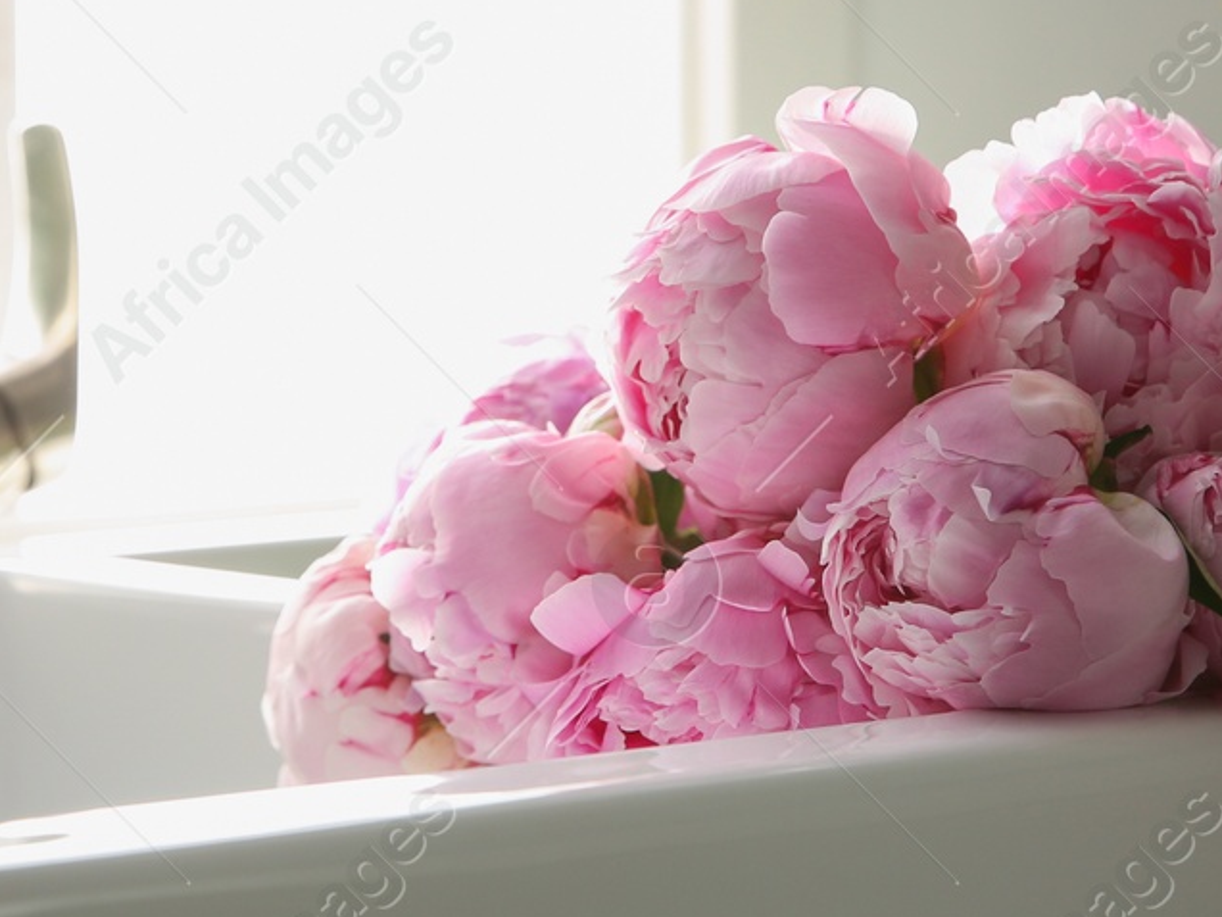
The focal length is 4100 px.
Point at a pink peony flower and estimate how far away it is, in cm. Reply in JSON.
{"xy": [784, 304], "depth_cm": 82.2}
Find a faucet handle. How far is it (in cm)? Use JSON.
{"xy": [16, 395], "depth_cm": 121.1}
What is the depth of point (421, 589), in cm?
84.5
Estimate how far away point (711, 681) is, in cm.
83.1
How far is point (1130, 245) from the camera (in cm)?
84.7
